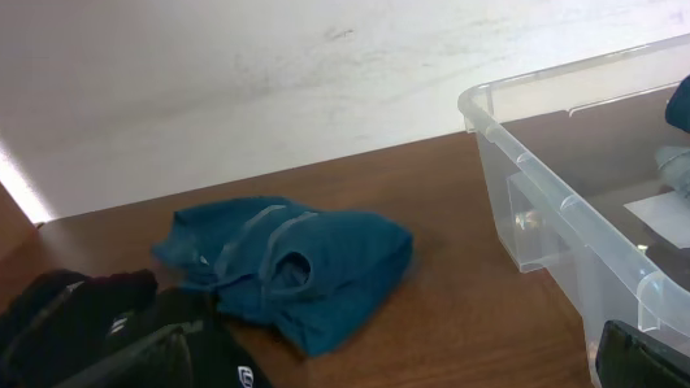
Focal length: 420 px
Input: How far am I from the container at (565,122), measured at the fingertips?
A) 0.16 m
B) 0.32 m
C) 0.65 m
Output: B
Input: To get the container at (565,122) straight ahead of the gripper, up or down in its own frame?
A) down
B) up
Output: A
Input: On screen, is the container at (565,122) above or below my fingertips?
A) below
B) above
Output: B
